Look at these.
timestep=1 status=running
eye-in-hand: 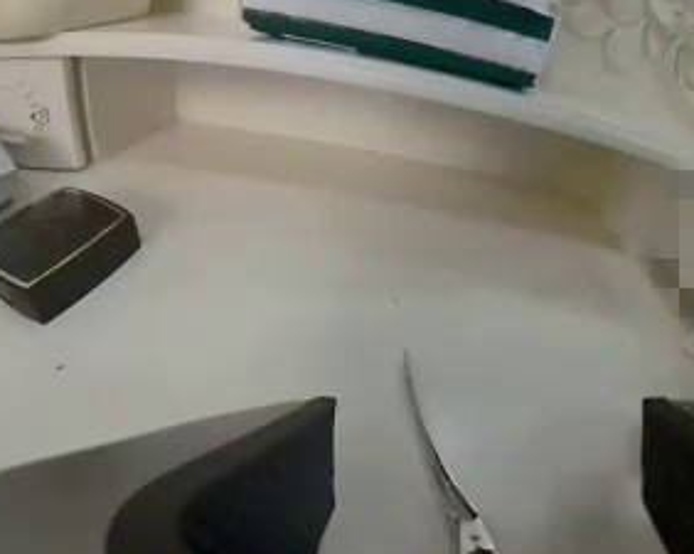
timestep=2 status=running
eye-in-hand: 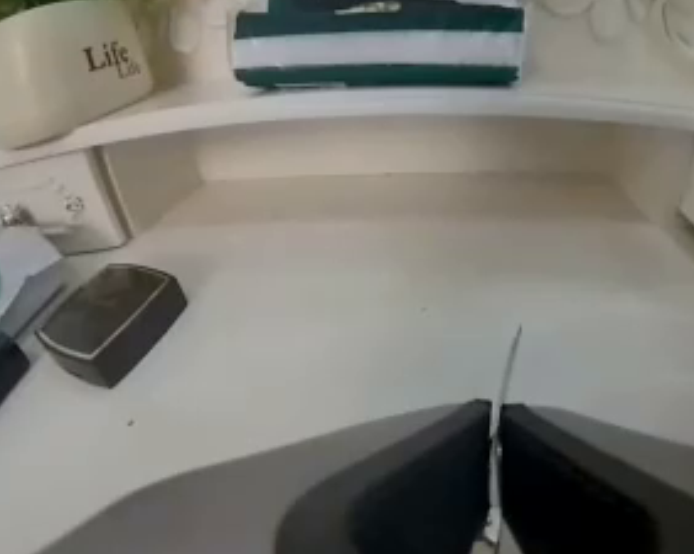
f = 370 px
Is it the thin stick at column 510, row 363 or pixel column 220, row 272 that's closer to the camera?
thin stick at column 510, row 363
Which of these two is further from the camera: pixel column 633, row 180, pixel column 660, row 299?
pixel column 633, row 180
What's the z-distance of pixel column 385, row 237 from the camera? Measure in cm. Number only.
23.5
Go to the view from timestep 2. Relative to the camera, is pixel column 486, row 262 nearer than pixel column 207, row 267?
Yes.
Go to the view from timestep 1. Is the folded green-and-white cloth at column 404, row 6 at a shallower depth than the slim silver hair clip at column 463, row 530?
No.
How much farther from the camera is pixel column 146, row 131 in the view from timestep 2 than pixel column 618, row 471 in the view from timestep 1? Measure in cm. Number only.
11.0
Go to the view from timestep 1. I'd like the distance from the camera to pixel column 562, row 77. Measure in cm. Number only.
22.4
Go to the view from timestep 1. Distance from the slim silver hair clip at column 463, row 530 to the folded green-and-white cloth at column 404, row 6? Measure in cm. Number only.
20.7
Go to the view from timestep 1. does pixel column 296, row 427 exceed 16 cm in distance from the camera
No.
